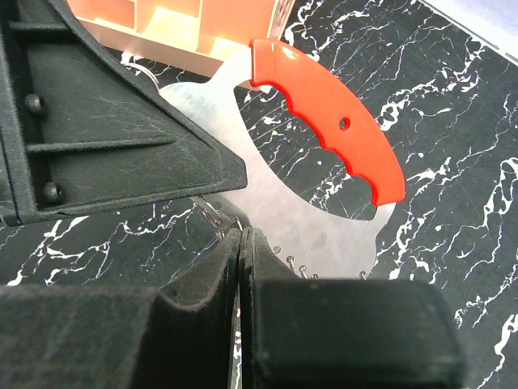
Which horizontal direction does the red grip take toward the orange slotted organiser at pixel x=191, y=36 in this image, right or left?
A) right
B) left
Answer: B)
The orange slotted organiser at pixel x=191, y=36 is staying where it is; to get the red grip there, must it go farther from the camera or closer to it?
A) farther
B) closer
Answer: A)
Which way in the image, up or down, should the robot move the red grip to put it at the orange slotted organiser at pixel x=191, y=36?
A) down
B) up
Answer: B)
